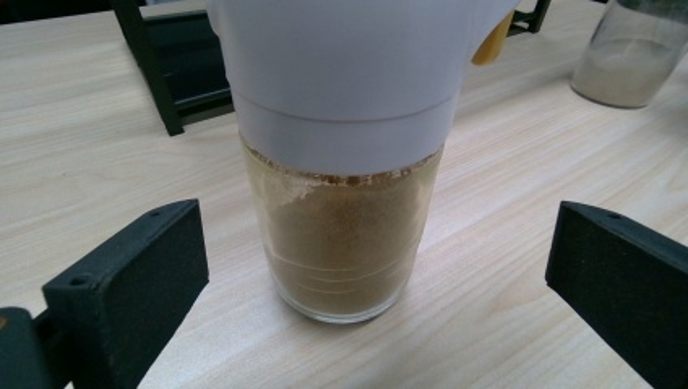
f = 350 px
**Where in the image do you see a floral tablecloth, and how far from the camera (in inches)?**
This image doesn't seem to have a floral tablecloth in it.

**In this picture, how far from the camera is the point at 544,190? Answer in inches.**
About 9.7 inches

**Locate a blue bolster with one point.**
I can't tell, because I don't see any blue bolster.

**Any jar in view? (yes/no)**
Yes

